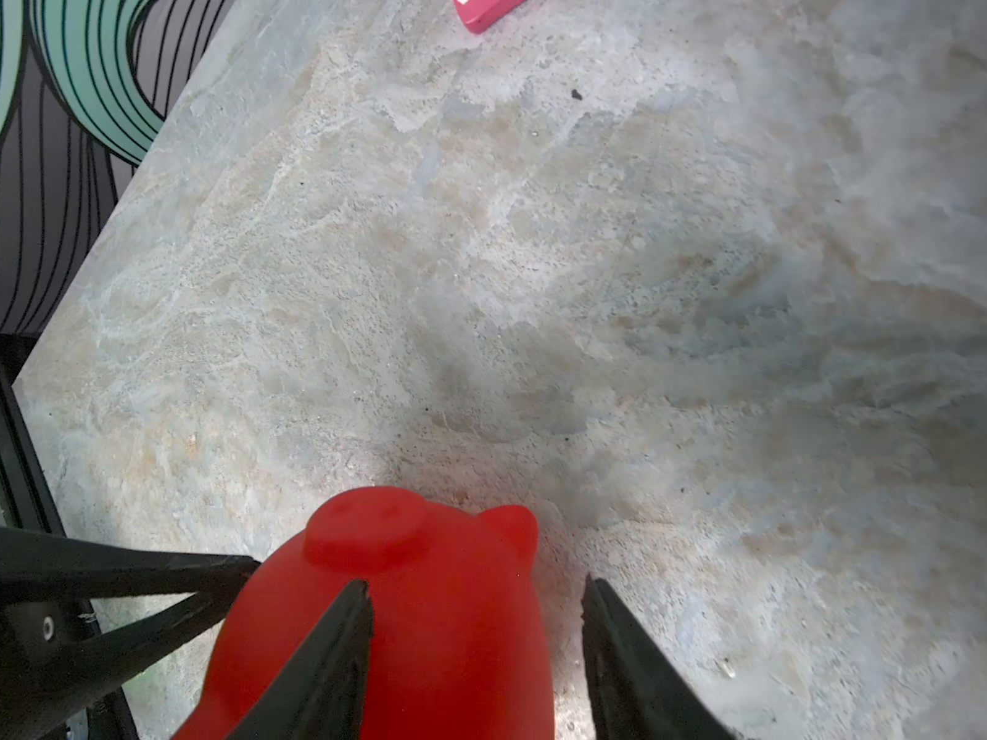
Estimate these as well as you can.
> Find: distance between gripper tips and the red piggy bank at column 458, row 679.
15 millimeters.
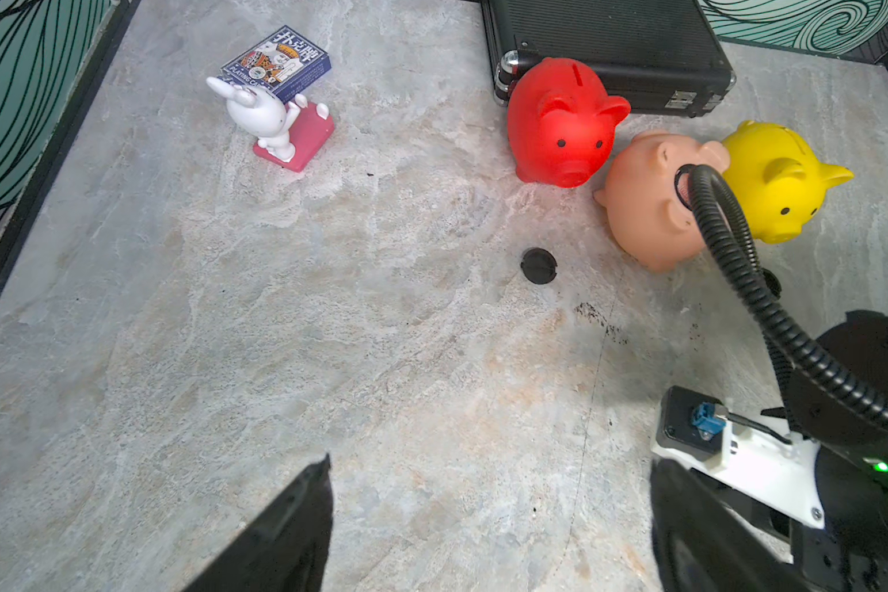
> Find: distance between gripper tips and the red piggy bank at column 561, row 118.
312 millimeters.
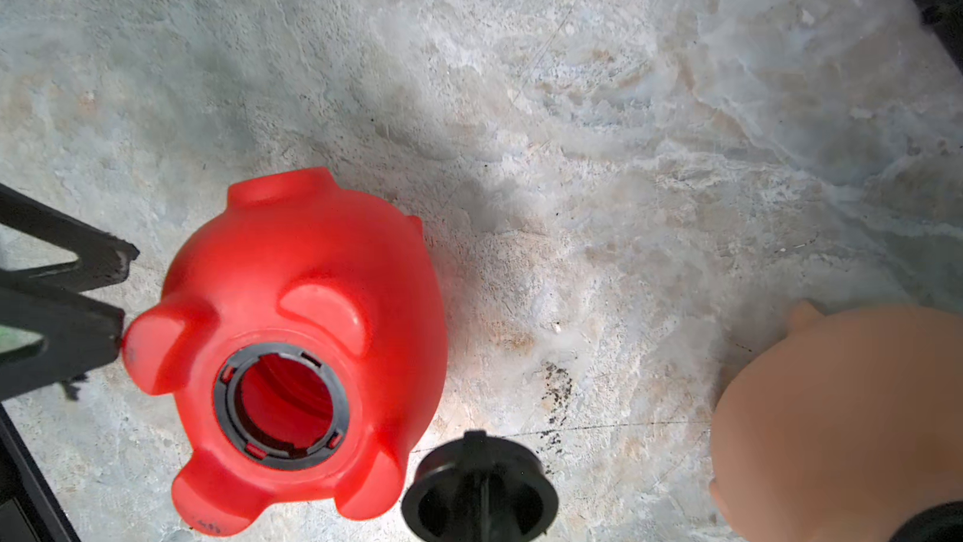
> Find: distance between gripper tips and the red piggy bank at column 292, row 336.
70 millimeters.
